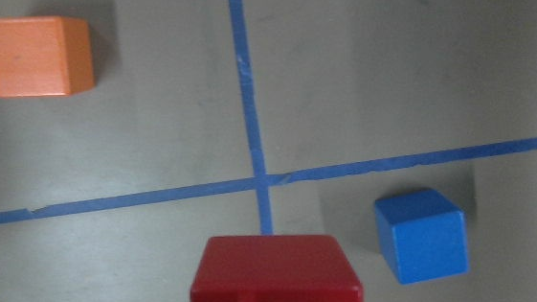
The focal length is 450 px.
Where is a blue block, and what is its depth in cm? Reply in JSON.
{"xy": [421, 225], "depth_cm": 30.4}
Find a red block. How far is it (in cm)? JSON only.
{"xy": [277, 300], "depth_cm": 12.6}
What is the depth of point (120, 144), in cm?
34.3
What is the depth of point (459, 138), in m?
0.336
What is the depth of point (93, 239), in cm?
36.6
